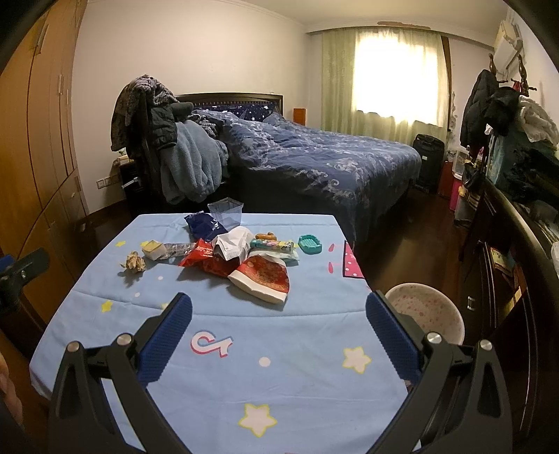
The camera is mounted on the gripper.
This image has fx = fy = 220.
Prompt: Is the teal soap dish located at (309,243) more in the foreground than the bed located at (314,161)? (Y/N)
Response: Y.

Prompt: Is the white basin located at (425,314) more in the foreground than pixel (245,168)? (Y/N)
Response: Y.

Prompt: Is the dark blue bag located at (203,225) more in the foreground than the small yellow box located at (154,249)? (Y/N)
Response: N.

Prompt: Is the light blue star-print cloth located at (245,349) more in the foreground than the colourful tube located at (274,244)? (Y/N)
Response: Y.

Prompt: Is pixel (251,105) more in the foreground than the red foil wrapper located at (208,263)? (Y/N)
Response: N.

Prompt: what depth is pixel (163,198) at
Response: 0.865m.

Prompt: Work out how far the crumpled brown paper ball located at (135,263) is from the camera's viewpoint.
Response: 0.326m.

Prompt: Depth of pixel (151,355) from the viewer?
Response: 0.062m.

